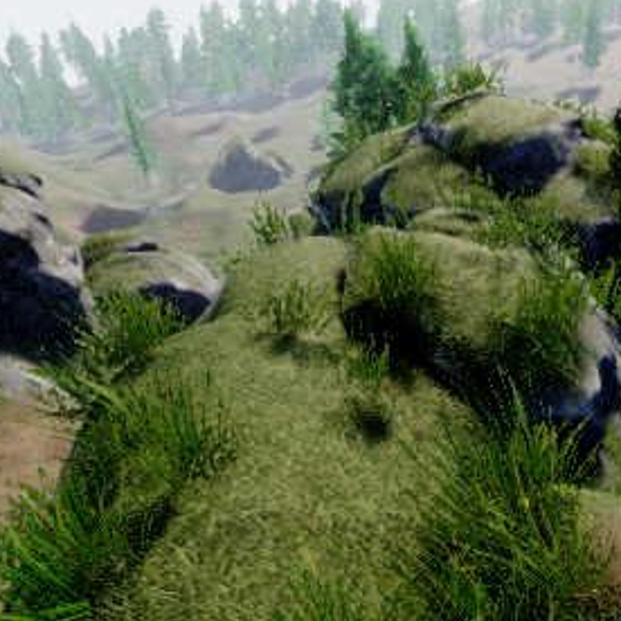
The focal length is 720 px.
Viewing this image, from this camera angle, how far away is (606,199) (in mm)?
10822

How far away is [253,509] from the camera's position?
425cm

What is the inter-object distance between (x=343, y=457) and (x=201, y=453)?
96cm

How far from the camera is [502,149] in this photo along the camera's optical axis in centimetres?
1091

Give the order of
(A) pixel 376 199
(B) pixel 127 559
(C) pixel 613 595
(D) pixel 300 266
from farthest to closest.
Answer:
(A) pixel 376 199, (D) pixel 300 266, (B) pixel 127 559, (C) pixel 613 595

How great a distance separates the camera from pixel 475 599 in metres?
3.48

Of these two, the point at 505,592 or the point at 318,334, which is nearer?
the point at 505,592

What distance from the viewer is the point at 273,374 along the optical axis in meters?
5.86

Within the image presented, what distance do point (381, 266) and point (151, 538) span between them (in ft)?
11.7

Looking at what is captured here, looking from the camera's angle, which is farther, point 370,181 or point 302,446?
point 370,181

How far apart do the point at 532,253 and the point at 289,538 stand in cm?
466

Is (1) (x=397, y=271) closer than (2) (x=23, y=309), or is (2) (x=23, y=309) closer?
(1) (x=397, y=271)

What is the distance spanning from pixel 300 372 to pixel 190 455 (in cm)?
157

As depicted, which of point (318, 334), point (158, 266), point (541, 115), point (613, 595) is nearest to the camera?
point (613, 595)

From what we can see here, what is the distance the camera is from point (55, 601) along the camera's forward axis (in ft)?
12.1

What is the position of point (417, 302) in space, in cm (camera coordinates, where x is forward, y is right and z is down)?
(665, 102, -5)

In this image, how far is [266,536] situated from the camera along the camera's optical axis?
4020 millimetres

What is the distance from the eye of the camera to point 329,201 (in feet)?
46.2

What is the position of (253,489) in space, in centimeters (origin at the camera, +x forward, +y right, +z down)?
(444, -34, 112)

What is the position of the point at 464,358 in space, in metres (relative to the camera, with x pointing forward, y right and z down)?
(6.05, 1.34, 0.43)

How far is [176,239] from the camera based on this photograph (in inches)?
3170

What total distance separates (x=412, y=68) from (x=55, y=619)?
38.8 meters

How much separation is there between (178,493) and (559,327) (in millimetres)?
3569
